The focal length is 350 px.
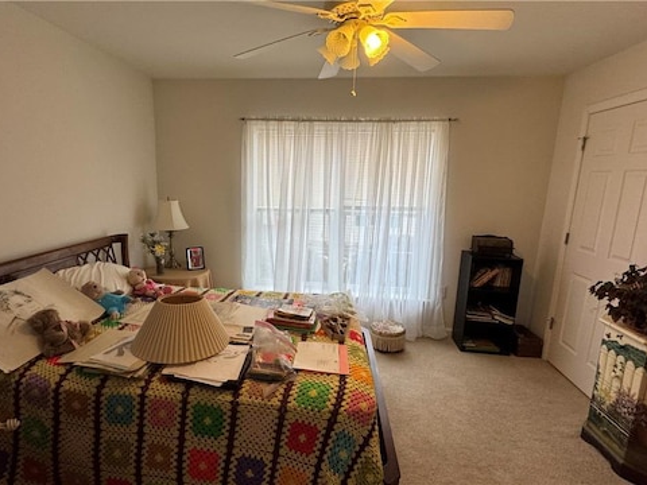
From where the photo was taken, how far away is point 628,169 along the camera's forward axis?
2.52m

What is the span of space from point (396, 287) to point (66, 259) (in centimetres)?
281

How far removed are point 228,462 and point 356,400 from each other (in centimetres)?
57

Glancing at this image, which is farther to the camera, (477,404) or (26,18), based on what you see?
(477,404)

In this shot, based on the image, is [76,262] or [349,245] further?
[349,245]

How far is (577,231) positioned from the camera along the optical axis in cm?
298

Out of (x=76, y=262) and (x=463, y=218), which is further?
(x=463, y=218)

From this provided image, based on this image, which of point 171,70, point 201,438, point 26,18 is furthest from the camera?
point 171,70

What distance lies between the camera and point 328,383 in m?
1.51

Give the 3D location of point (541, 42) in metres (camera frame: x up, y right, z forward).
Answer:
(1.33, 1.43, 2.46)

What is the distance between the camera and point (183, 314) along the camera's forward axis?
1.32 meters

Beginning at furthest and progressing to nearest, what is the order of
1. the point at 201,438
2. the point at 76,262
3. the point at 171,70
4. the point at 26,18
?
the point at 171,70 > the point at 76,262 > the point at 26,18 > the point at 201,438

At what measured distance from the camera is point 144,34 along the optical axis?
7.34ft

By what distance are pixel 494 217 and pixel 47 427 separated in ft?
11.9

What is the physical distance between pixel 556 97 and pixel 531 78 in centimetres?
27

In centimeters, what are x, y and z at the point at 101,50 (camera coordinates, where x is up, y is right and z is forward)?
(146, -169, 252)

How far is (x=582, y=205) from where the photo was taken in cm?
294

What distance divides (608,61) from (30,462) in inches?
167

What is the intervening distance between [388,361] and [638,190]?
2.11 m

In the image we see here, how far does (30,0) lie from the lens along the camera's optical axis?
1.76 metres

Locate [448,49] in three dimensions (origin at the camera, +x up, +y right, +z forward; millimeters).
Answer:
(1378, 874, 2577)

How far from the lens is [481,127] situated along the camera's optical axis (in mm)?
3340

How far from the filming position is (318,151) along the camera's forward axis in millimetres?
3375
